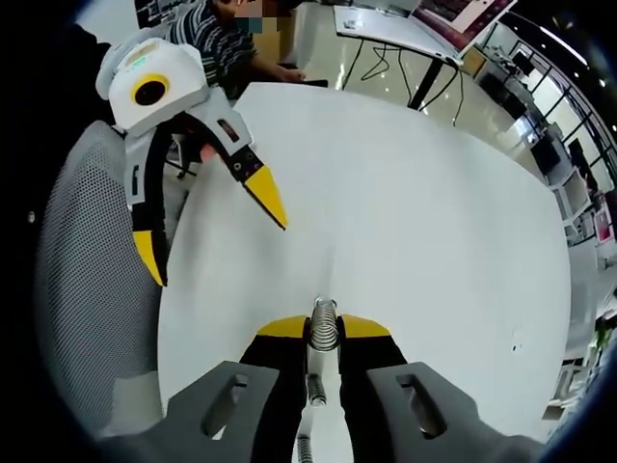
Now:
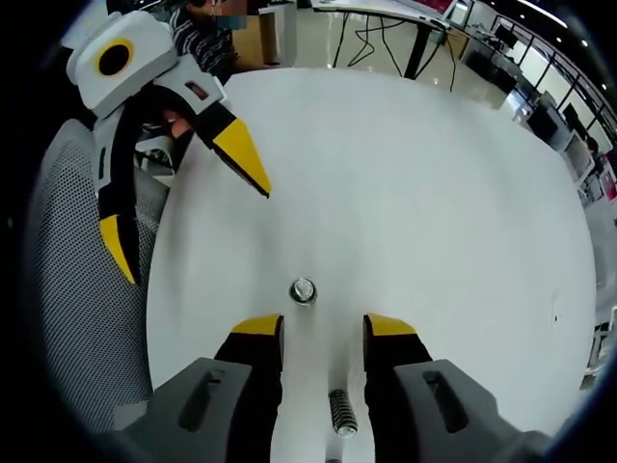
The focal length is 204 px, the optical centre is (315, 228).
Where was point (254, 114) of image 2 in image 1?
[268, 129]
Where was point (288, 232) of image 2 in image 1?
[291, 251]
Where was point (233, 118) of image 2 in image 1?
[261, 164]
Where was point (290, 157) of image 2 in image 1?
[298, 183]
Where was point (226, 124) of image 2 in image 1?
[254, 169]
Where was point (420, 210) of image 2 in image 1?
[400, 243]
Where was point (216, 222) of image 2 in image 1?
[230, 233]
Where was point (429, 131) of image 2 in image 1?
[424, 168]
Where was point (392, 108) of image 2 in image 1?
[395, 142]
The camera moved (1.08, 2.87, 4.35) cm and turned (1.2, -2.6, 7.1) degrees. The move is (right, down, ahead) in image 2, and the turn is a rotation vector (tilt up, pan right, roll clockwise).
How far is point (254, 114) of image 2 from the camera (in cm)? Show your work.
Same point in image 1: (268, 129)
Lens distortion: too large to triangulate
Depth by eye ≈ 24.6 cm
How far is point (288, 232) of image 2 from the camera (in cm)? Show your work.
Same point in image 1: (291, 251)
Lens distortion: small
Without the rotation = (291, 251) rotated by (-1.2, 2.6, -7.1) degrees = (304, 257)
Shift in y = 257 - 232 = 25 px
Pixels from centre = 257 - 228 = 29 px
Depth = (focal length × move down - pixels from centre × move ahead) / shift = (204 × 2.87 - 29 × 4.35) / 25 = (585.48 - 126.15) / 25 = 459.33 / 25 = 18.4 cm
